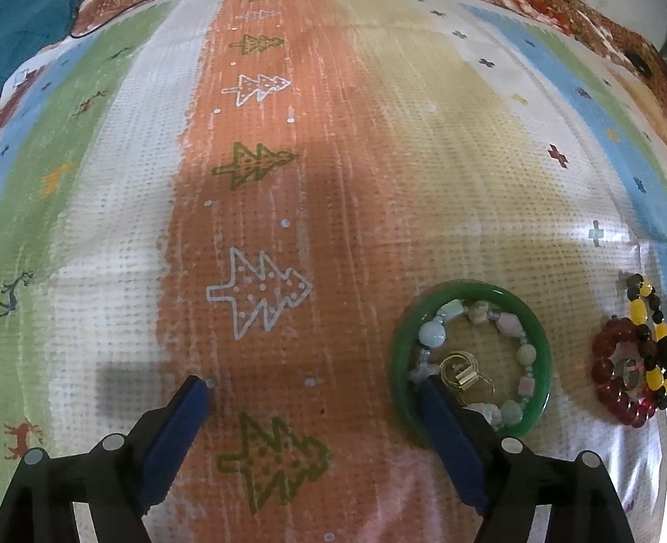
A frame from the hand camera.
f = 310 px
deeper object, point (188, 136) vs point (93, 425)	point (188, 136)
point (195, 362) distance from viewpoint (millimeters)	107
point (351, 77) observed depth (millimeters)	178
